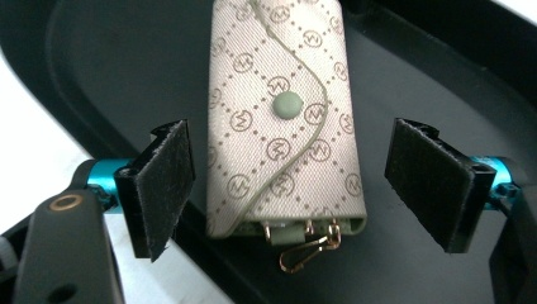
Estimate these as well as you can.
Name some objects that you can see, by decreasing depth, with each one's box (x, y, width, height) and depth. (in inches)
black tray: [0, 0, 537, 303]; 5.6 in
beige patterned wallet: [206, 0, 160, 244]; 3.6 in

